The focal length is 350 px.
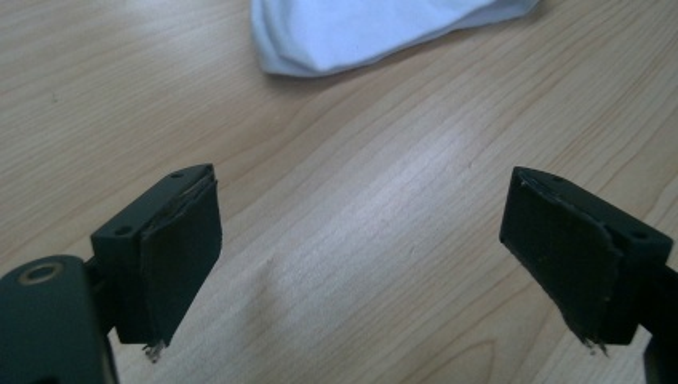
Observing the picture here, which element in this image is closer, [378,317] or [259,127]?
[378,317]

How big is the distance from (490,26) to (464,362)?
0.593ft

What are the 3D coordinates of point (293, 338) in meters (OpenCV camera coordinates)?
(-0.017, 0.053, 0.125)

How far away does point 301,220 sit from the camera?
0.146m

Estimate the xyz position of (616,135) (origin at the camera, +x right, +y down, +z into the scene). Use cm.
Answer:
(13.5, -2.8, 16.8)

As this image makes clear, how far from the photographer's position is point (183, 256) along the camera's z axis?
7.9 centimetres

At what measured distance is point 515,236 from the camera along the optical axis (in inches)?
3.70

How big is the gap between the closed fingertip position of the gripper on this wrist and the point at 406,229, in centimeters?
4.0

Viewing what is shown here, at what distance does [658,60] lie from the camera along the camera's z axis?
0.191 meters

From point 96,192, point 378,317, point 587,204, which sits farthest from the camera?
point 96,192

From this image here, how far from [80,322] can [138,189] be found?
11.0cm

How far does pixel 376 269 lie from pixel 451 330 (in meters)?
0.035

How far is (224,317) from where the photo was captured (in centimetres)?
12.8

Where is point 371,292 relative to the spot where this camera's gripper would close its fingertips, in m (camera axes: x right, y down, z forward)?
(0.003, 0.036, 0.022)

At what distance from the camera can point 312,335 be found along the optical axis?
0.126 m

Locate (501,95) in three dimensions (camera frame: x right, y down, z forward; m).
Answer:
(0.083, -0.050, 0.178)

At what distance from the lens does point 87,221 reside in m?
0.143

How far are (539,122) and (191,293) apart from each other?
171 mm

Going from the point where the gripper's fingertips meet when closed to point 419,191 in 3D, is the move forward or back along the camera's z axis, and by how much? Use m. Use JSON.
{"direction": "forward", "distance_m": 0.041}

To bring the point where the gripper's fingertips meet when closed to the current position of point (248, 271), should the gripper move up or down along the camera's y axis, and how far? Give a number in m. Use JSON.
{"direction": "down", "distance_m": 0.029}

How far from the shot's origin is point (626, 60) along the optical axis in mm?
190

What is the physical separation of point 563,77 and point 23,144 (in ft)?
0.886

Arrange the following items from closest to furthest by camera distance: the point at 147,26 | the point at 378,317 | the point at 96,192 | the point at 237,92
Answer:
the point at 378,317, the point at 96,192, the point at 237,92, the point at 147,26

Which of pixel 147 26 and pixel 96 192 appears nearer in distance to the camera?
pixel 96 192

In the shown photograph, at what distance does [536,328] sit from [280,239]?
10.3 cm

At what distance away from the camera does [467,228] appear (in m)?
0.146

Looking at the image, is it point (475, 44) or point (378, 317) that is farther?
point (475, 44)
